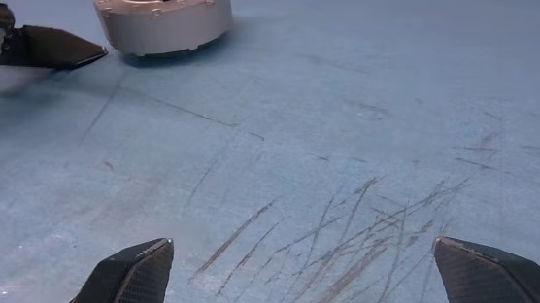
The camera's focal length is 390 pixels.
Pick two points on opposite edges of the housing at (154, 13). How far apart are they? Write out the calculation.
Actual span ≈ 9.1 cm
Endpoints: (100, 20), (230, 5)
Span in pixels = √((230 - 100)² + (20 - 5)²) = 131 px
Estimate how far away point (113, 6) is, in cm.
25.4
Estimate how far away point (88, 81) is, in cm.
26.2
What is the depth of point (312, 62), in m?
0.26
